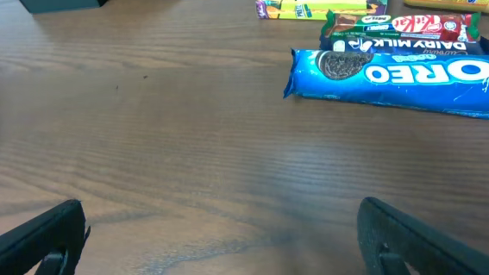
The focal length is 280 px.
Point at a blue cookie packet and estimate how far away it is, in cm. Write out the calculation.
Position in the image: (432, 82)
Edge pixels: (389, 105), (390, 54)
Size in pixels = sqrt((390 - 389)^2 + (105 - 54)^2) = 51 px
Real size ≈ 4.2 cm
Distance from the camera = focal length * real size / size in pixels = 280 * 4.2 / 51 = 23.1 cm
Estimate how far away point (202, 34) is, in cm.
38.0
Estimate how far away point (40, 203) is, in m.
0.266
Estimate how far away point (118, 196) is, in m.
0.251
